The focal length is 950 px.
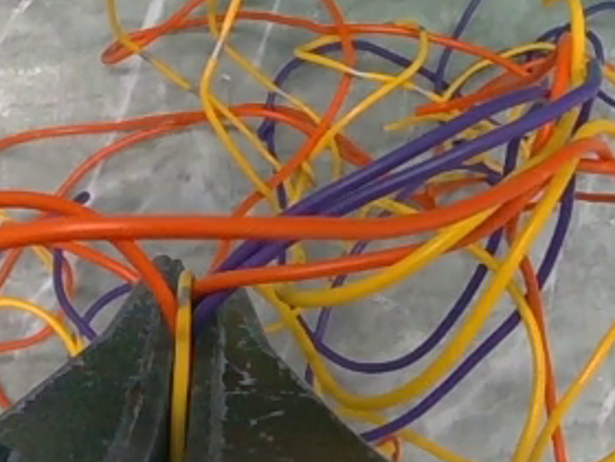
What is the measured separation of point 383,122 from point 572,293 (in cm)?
7.5

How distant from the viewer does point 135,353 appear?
0.340 feet

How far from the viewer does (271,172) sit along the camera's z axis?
255 millimetres

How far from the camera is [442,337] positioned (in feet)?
0.883

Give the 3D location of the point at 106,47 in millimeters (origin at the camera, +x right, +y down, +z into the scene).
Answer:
(-53, -48, 242)

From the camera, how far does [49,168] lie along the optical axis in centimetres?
24.1

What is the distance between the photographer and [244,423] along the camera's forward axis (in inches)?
3.38

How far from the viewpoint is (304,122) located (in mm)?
253

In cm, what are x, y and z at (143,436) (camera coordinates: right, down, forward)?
(-1.4, 1.8, 8.3)

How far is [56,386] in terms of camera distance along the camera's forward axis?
0.095 metres

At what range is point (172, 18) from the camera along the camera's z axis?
0.245 metres

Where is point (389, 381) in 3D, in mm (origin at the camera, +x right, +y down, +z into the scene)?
(22, 41, 268)

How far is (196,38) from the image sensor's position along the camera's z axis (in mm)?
248
